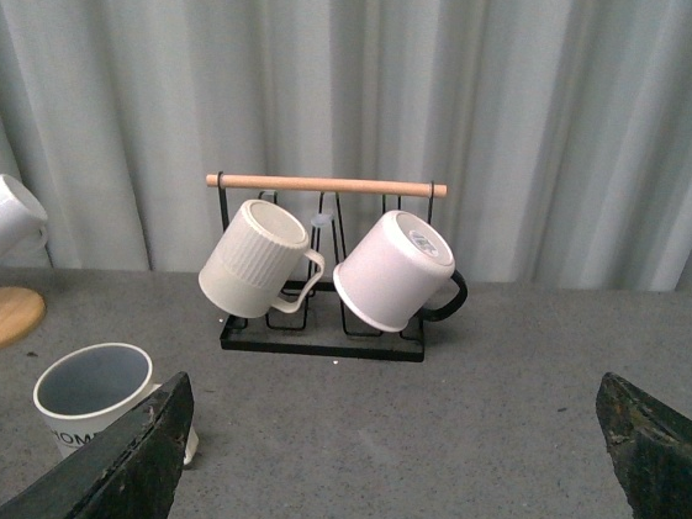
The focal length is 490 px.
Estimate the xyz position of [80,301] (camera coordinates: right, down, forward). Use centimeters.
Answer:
(-34.4, 5.5, 63.1)

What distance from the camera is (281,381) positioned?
1.649 ft

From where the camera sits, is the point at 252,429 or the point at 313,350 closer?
the point at 252,429

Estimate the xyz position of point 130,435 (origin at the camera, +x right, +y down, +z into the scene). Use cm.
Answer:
(-3.4, 2.8, 7.6)

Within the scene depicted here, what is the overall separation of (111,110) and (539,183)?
0.539 metres

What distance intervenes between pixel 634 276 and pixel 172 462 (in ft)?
2.490

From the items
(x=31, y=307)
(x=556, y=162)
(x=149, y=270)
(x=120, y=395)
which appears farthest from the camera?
(x=149, y=270)

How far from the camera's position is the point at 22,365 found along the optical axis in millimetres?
521

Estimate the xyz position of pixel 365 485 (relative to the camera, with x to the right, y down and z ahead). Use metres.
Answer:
(0.016, 0.185, 0.396)

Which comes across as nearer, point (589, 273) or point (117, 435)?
point (117, 435)

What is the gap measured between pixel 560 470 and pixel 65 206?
2.134 feet

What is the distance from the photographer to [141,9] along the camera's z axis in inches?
21.58

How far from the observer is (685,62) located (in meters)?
0.562

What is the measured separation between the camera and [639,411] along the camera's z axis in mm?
85

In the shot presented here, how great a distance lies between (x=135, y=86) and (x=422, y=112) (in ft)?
1.149

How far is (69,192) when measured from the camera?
634 millimetres

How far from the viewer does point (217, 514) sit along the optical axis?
1.216 feet

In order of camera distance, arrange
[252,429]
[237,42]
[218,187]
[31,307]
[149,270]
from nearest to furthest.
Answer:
1. [252,429]
2. [218,187]
3. [237,42]
4. [31,307]
5. [149,270]

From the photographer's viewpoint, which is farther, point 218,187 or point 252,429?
point 218,187

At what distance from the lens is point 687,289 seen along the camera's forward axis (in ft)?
2.283

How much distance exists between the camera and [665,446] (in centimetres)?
7.8

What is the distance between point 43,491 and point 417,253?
0.392 m
